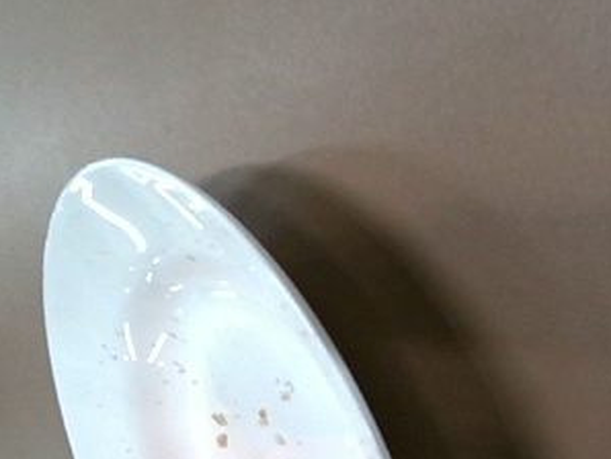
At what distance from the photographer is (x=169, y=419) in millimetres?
316

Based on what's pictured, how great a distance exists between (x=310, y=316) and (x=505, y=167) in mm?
53

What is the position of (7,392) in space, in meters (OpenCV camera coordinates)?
(-0.197, 0.110, 0.554)

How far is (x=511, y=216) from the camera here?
0.549 ft

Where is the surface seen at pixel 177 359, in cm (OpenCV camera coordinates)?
(-4.7, 4.9, 30.2)

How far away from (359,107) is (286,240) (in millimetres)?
54

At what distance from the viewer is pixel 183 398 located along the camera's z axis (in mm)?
309

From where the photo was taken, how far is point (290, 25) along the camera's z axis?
0.217 meters

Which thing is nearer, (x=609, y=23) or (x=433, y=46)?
(x=609, y=23)

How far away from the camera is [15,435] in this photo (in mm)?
570

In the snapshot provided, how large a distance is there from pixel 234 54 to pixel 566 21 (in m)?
0.116

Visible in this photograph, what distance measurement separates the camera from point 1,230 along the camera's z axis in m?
0.470

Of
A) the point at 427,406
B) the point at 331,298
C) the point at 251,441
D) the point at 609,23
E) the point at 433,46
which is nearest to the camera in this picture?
the point at 609,23

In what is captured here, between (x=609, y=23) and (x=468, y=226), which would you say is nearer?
(x=609, y=23)

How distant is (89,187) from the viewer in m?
0.255

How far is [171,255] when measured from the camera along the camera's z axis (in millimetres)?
261

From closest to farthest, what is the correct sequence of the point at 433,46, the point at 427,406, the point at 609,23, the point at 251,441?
the point at 609,23 < the point at 433,46 < the point at 427,406 < the point at 251,441

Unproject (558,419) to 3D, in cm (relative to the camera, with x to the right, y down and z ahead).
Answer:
(5.6, 4.2, 16.6)

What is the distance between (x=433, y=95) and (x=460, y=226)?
3.0cm

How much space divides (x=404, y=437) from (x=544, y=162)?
0.091m

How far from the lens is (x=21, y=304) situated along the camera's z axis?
0.474 metres

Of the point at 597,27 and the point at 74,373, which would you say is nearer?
the point at 597,27

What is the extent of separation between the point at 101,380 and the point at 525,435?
0.197 meters
